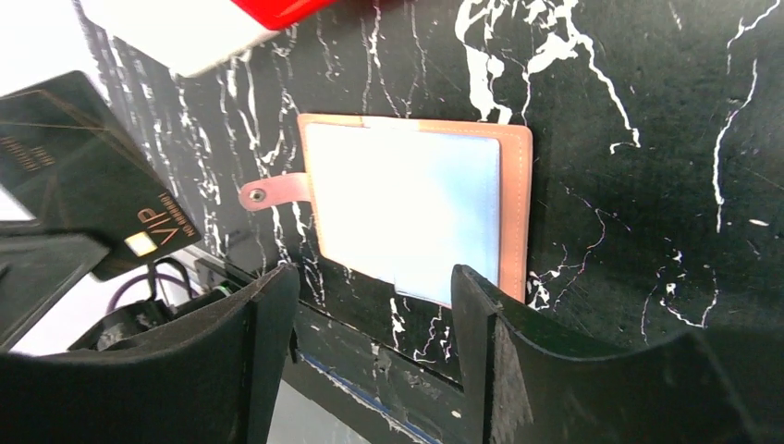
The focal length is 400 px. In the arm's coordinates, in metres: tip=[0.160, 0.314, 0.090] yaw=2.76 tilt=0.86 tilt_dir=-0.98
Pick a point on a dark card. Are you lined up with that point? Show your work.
Dark card: at (77, 175)
Where the gripper would land, going straight down: (469, 220)
Error right in the image: about -0.111 m
Error up in the image: about 0.029 m
Image right, in the arm's axes = (cos(yaw), sin(yaw)) = (cos(2.76), sin(2.76)) = (-0.928, 0.372)
Image up, in the arm's axes = (-sin(yaw), cos(yaw)) = (-0.372, -0.928)
Move = error right * image right + error up * image up = -0.111 * (-0.928, 0.372) + 0.029 * (-0.372, -0.928) = (0.092, -0.068) m
Goal = tip + move = (0.160, 0.314) + (0.092, -0.068) = (0.252, 0.246) m
Length of the move = sqrt(0.092^2 + (-0.068)^2) = 0.114 m
Lined up (within 0.02 m)? 0.114 >= 0.02, so no
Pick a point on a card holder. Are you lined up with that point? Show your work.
Card holder: at (385, 179)
Where the gripper would land, going straight down: (469, 220)
Error right in the image: about -0.055 m
Error up in the image: about 0.008 m
Image right, in the arm's axes = (cos(yaw), sin(yaw)) = (cos(2.76), sin(2.76)) = (-0.928, 0.372)
Image up, in the arm's axes = (-sin(yaw), cos(yaw)) = (-0.372, -0.928)
Move = error right * image right + error up * image up = -0.055 * (-0.928, 0.372) + 0.008 * (-0.372, -0.928) = (0.048, -0.028) m
Goal = tip + move = (0.160, 0.314) + (0.048, -0.028) = (0.208, 0.286) m
Length of the move = sqrt(0.048^2 + (-0.028)^2) = 0.056 m
Lined up (within 0.02 m)? 0.056 >= 0.02, so no
